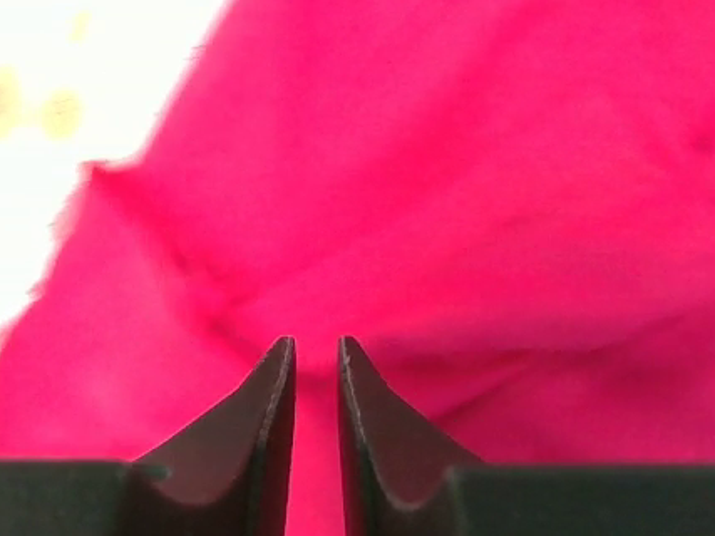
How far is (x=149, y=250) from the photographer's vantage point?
215 mm

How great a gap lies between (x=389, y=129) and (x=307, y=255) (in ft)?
0.14

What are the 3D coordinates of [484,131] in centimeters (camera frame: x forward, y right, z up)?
(18.2, 3.5, 3.7)

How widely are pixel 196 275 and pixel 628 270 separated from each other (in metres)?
0.13

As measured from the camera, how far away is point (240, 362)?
202 millimetres

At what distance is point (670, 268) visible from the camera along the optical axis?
0.527ft

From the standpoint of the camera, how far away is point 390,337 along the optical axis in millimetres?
181

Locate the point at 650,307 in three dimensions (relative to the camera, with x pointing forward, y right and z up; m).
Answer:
(0.161, 0.070, -0.009)

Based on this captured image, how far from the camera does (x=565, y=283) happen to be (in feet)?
0.55

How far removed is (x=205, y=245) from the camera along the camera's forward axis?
0.681 feet

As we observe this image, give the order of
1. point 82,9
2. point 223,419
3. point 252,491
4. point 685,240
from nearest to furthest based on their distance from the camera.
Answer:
point 252,491, point 223,419, point 685,240, point 82,9

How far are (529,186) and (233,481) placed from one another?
0.428 feet

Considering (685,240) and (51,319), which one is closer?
(685,240)

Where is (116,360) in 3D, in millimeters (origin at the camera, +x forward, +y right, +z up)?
(220, -82, -32)

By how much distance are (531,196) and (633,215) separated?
0.03 metres

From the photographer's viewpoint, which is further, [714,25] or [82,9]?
[82,9]

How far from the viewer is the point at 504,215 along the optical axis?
0.18m

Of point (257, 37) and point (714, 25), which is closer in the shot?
point (714, 25)

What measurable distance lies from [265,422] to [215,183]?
127mm

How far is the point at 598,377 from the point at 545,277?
0.03 m

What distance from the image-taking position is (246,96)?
8.10 inches

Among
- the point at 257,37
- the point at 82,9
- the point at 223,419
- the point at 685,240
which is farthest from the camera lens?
the point at 82,9

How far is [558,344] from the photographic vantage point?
16.8 centimetres
